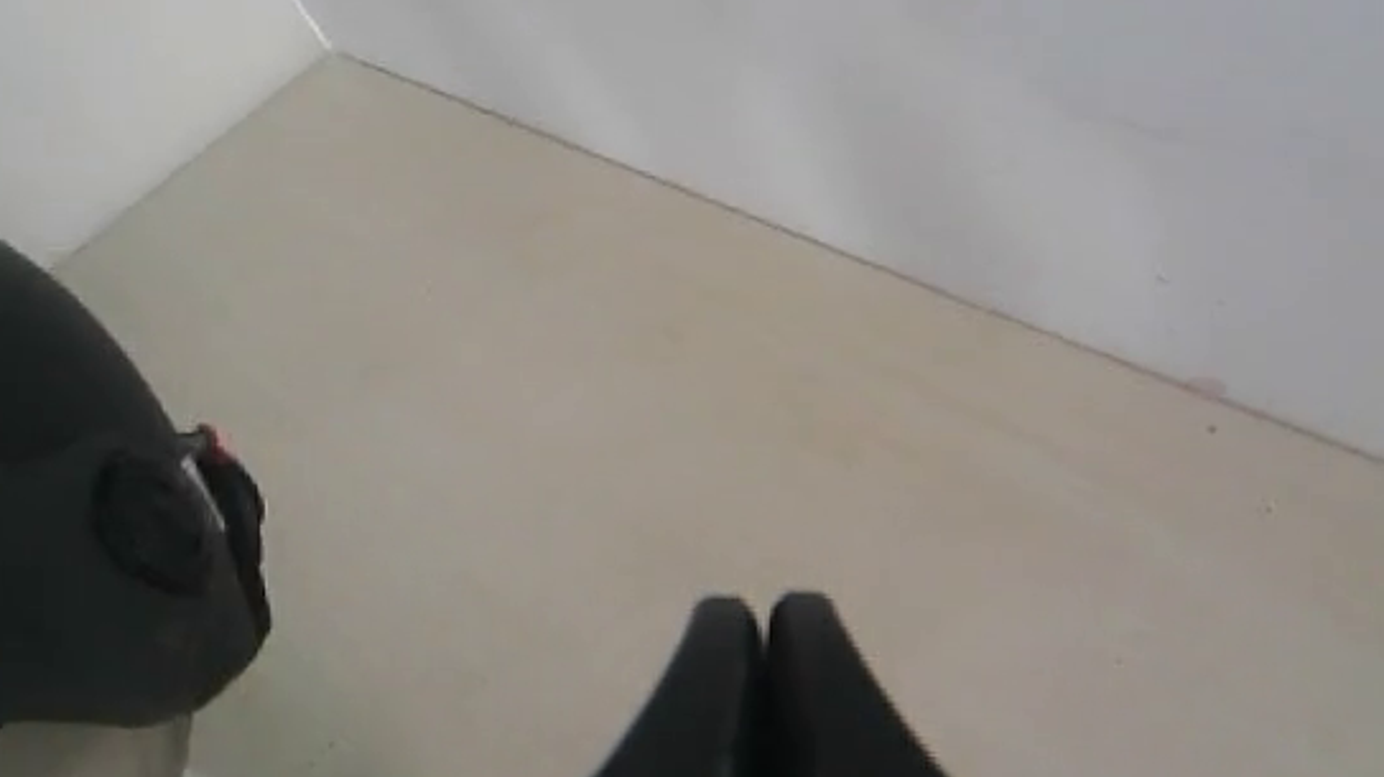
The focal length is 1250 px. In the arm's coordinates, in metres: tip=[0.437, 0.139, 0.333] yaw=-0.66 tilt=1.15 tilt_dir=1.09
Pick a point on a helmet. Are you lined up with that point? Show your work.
Helmet: pixel (110, 523)
Going straight down, the gripper lands: below the image
Gap right in the image ≈ -0.170 m
Gap up in the image ≈ 0.100 m
Image right, in the arm's axes = (cos(yaw), sin(yaw)) = (cos(-0.66), sin(-0.66)) = (0.790, -0.613)
Image up, in the arm's axes = (-sin(yaw), cos(yaw)) = (0.613, 0.790)
Move = gap right × image right + gap up × image up = -0.170 × (0.790, -0.613) + 0.100 × (0.613, 0.790) = (-0.073, 0.183) m
Target = tip + move = (0.437, 0.139) + (-0.073, 0.183) = (0.364, 0.322) m
Length of the move = √((-0.073)² + 0.183²) = 0.197 m
Lined up (within 0.02 m)? 0.197 ≥ 0.02, so no
